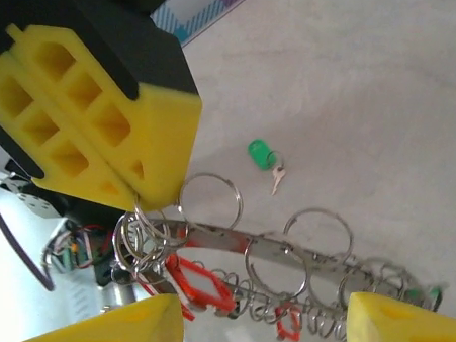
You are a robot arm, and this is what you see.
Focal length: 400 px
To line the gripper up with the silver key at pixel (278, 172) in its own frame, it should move 20 mm right and 126 mm down.
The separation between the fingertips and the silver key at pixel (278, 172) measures 341 mm.
